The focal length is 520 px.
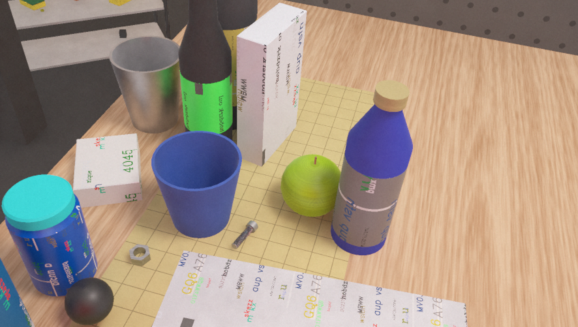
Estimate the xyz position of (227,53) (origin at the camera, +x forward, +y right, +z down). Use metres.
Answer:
(0.582, -0.069, -0.123)

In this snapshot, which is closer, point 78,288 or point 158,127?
point 78,288

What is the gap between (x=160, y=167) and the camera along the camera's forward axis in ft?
1.79

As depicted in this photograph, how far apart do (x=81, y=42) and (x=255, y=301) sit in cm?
217.7

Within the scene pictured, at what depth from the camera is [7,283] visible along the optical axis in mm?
414

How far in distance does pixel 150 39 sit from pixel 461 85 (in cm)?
48.1

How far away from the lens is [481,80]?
0.84m

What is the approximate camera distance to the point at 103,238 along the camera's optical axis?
0.56 m

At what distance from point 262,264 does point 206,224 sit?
7.3 centimetres

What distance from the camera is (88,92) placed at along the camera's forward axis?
2.11m

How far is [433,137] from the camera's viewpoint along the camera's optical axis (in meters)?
0.73

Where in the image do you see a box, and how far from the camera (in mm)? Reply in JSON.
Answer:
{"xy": [268, 81], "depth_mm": 581}

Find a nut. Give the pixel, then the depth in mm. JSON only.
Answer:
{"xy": [138, 251], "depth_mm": 545}

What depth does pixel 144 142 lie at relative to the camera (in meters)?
0.68

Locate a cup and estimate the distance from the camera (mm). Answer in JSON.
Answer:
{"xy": [198, 170], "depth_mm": 591}

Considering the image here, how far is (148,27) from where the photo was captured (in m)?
2.51

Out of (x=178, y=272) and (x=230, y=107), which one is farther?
(x=230, y=107)

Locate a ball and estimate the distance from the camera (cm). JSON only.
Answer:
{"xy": [88, 301], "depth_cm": 46.0}

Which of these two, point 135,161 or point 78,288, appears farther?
point 135,161

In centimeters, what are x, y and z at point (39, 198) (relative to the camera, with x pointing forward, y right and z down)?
(44.7, -21.4, 3.0)

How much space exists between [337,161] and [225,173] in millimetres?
165
